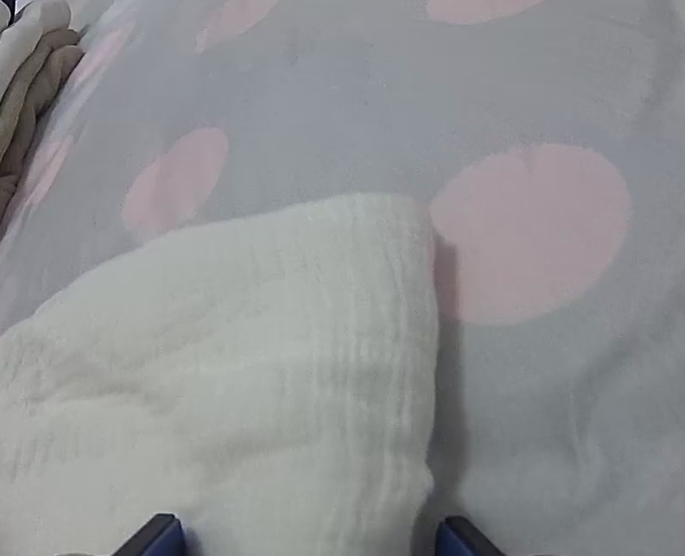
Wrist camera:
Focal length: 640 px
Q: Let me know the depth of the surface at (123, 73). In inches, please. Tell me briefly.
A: Somewhere near 19.0 inches.
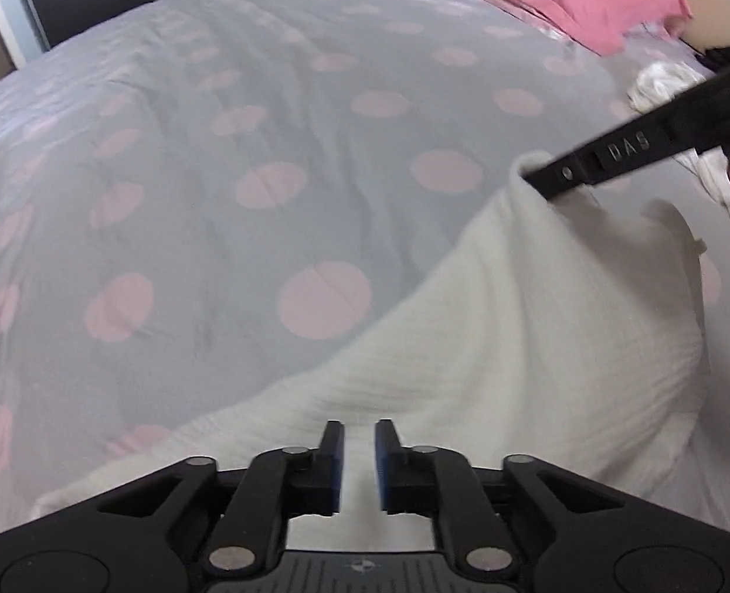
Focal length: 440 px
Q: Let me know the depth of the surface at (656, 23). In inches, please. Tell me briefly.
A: Somewhere near 28.7 inches.
